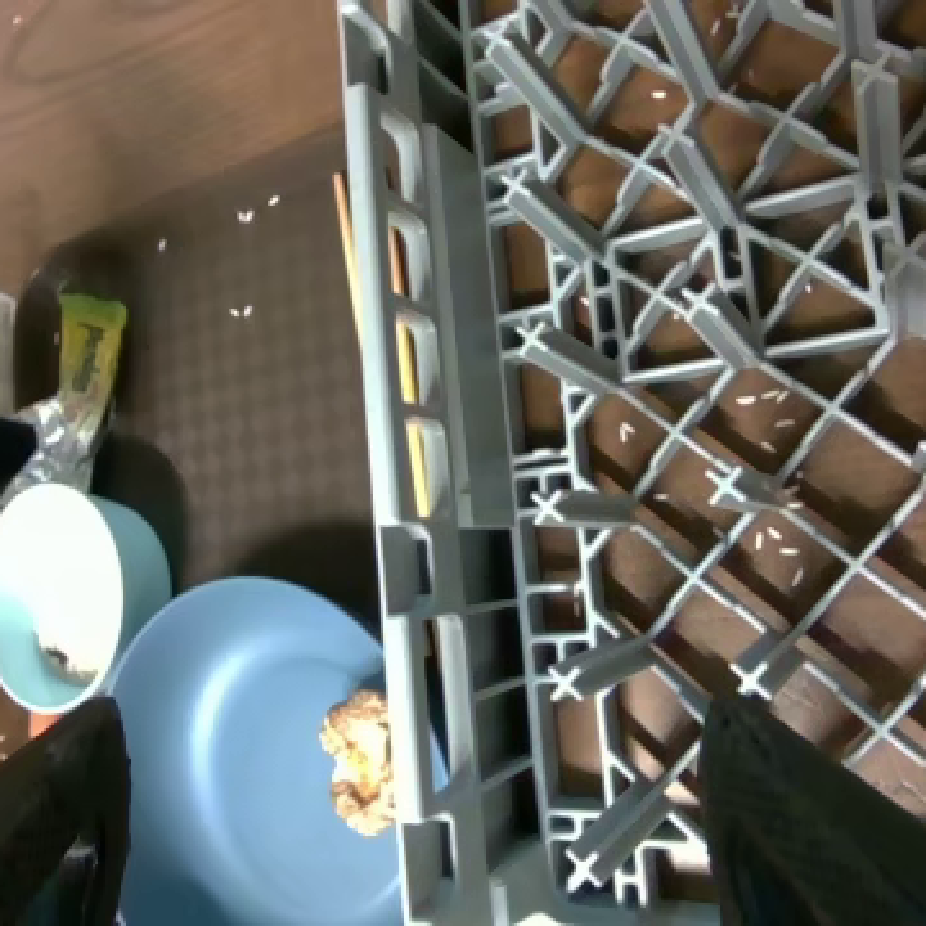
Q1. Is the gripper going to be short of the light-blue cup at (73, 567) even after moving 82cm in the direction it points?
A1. No.

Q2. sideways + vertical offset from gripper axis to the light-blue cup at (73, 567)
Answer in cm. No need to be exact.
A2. Left: 20cm, down: 18cm.

